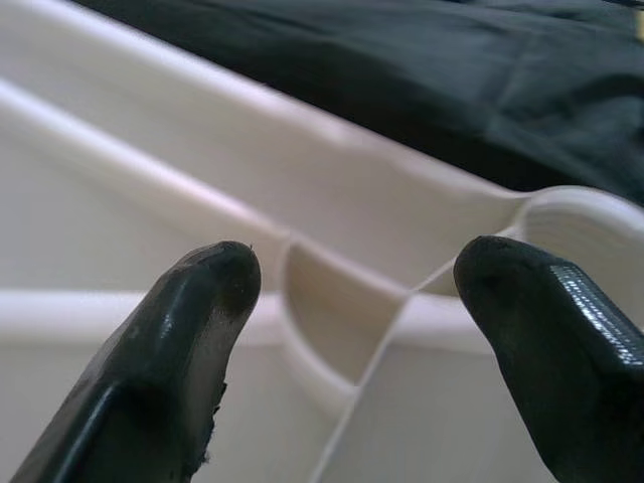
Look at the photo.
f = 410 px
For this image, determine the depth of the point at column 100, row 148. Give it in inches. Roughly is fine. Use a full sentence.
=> The point at column 100, row 148 appears at a camera distance of 8 in.
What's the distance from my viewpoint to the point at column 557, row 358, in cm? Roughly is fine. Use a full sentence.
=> Measured from the camera, the point at column 557, row 358 is 6 cm away.
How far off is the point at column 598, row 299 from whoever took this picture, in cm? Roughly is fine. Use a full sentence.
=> The point at column 598, row 299 has a depth from the camera of 7 cm.
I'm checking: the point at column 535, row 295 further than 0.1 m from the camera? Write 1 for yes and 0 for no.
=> 0
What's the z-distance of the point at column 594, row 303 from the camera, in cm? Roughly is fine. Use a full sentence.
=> The distance from the camera to the point at column 594, row 303 is 6 cm.
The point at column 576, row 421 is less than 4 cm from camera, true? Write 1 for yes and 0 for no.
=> 0
